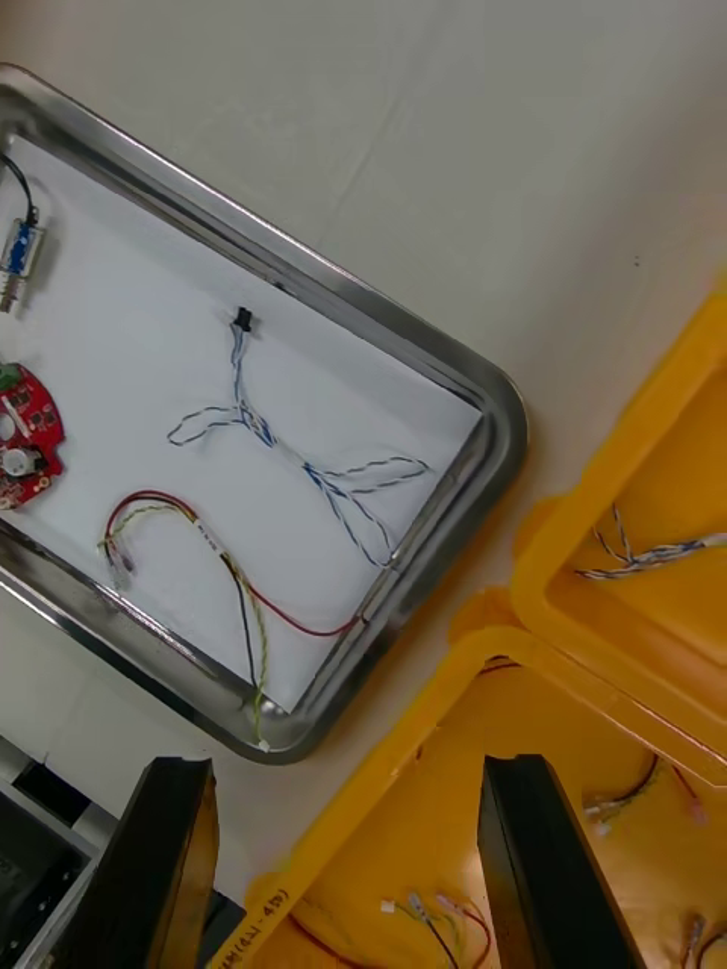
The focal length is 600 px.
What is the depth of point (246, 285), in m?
0.318
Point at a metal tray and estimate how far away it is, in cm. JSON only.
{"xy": [499, 442], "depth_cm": 28.5}
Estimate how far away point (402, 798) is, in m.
0.361
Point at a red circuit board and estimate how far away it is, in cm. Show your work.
Location: (37, 429)
Endpoints: (32, 374), (32, 497)
Apparent size = 497 - 374 = 123 px
Real size: about 7.4 cm
Distance from the camera = focal length * real size / apparent size = 600 * 7.4 / 123 = 36.1 cm
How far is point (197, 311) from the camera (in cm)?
32.6
